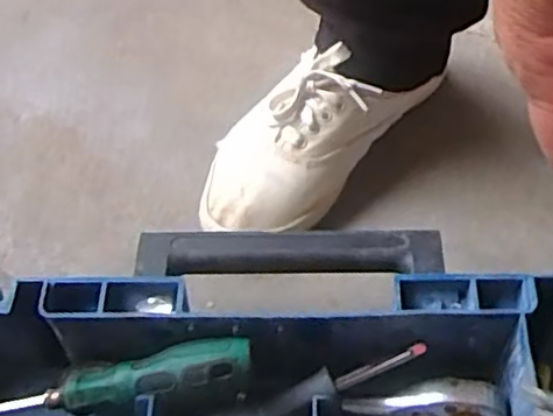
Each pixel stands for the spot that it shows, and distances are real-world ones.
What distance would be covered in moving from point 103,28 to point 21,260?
0.247 m

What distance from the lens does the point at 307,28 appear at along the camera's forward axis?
26.14 inches

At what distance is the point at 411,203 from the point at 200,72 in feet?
0.713

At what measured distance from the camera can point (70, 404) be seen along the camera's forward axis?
0.409 metres

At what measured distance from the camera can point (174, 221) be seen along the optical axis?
21.65 inches

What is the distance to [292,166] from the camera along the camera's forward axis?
524 millimetres

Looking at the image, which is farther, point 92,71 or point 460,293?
point 92,71

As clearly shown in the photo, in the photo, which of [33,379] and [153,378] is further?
[33,379]

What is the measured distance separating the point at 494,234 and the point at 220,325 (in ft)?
0.761

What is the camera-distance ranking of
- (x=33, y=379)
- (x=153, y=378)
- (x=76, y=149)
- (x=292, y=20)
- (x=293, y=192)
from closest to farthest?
(x=153, y=378)
(x=33, y=379)
(x=293, y=192)
(x=76, y=149)
(x=292, y=20)

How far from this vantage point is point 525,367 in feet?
1.264

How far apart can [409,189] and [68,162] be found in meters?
0.263

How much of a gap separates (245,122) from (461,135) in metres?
0.171

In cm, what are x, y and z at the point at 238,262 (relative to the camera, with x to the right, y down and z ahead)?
(-2.3, 3.3, 45.6)

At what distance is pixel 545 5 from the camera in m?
0.218

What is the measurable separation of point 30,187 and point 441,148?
1.033 ft

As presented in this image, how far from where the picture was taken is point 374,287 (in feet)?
1.670

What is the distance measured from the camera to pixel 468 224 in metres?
0.544

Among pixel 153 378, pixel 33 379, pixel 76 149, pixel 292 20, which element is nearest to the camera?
pixel 153 378

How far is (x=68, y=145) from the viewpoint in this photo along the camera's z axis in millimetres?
602

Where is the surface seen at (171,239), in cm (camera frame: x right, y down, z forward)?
(-6.3, 1.9, 45.5)

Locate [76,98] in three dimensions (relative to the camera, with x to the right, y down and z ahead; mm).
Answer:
(-164, -89, 629)

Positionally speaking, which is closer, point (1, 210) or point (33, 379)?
point (33, 379)
